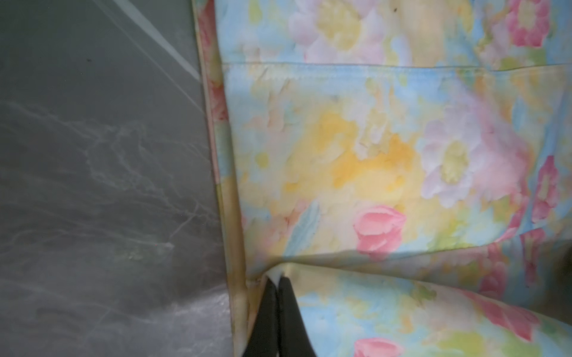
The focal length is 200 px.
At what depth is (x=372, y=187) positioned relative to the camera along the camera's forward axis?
10.9 cm

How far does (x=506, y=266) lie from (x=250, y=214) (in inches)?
6.88

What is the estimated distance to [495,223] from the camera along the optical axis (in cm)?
13.0

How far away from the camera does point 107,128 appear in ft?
0.283

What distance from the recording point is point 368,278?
0.111 metres

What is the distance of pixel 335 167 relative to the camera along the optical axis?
0.105 meters

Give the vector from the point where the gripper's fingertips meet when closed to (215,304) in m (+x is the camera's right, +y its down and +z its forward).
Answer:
(-0.033, 0.013, 0.012)

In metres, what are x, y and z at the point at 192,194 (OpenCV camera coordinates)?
(-0.042, 0.009, 0.098)

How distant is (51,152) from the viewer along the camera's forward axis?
82mm

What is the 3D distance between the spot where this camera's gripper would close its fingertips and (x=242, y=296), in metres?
0.026

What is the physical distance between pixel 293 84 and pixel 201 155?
55 mm

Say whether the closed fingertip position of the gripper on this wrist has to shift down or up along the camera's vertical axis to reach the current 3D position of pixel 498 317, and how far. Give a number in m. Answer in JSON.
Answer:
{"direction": "down", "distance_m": 0.028}

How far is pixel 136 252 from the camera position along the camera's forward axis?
94 millimetres

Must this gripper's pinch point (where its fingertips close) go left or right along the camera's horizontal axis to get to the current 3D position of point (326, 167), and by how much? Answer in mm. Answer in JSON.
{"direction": "right", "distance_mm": 25}

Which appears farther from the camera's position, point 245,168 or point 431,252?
point 431,252

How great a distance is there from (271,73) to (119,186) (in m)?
0.084

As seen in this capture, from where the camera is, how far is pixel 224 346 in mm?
109

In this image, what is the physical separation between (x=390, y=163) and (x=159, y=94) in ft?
0.392

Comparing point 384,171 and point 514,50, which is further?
point 514,50

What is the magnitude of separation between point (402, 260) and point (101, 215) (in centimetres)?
15.8

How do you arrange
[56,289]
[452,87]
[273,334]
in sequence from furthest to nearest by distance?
[452,87] → [56,289] → [273,334]

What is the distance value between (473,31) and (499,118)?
5.3 cm

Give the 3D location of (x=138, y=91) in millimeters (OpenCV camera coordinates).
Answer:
(-62, -34, 88)

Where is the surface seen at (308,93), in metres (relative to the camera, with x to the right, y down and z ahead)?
(0.014, -0.038, 0.099)

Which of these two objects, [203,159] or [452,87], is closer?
[203,159]

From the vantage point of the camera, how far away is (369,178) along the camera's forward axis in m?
0.108

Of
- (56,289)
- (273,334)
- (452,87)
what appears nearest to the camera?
(273,334)
